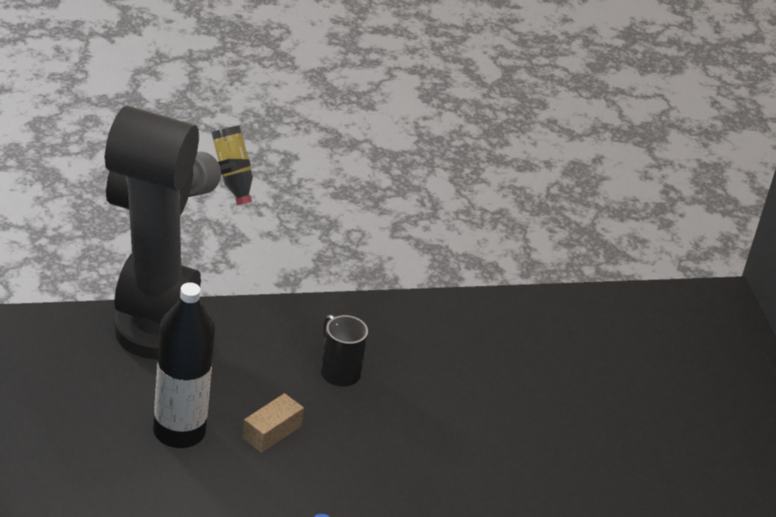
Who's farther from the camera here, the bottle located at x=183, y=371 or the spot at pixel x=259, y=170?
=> the spot at pixel x=259, y=170
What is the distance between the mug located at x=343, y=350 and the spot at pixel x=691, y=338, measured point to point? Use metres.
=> about 0.69 m
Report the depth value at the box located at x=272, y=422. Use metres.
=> about 3.21 m
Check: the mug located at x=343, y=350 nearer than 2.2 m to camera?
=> nope
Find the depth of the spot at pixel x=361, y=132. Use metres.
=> about 5.40 m
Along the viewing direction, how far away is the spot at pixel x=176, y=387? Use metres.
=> about 3.11 m
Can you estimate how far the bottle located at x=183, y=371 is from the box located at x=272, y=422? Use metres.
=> about 0.20 m
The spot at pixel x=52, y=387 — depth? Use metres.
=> about 3.27 m
